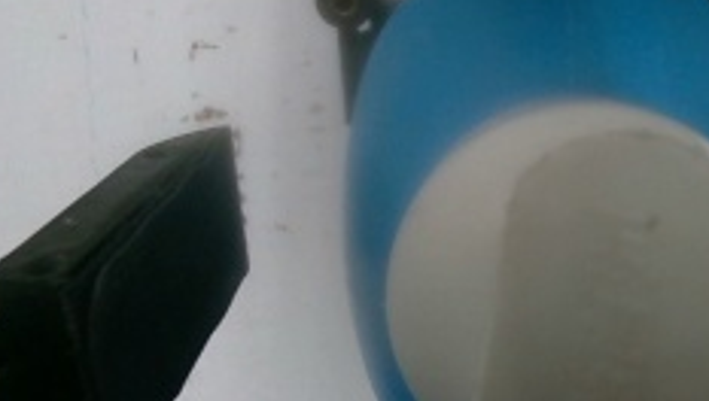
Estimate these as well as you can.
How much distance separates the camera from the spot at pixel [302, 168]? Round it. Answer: 13 inches.
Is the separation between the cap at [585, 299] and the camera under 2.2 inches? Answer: yes
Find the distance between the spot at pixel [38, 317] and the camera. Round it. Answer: Depth: 3 inches.
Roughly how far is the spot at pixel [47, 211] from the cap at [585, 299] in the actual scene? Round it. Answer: They're about 15 inches apart.
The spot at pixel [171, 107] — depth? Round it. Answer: Depth: 14 inches.
